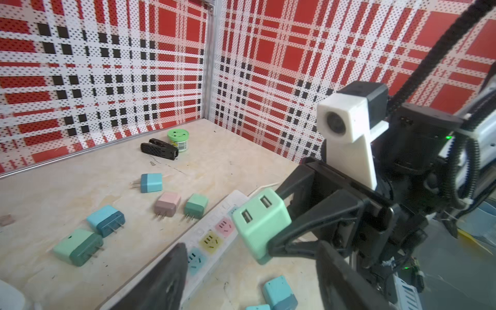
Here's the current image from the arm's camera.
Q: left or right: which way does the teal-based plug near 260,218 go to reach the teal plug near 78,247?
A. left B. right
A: A.
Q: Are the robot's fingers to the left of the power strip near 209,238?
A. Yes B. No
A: B.
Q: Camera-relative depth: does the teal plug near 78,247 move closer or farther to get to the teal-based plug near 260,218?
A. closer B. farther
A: A.
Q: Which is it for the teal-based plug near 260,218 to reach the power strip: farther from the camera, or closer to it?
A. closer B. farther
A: B.
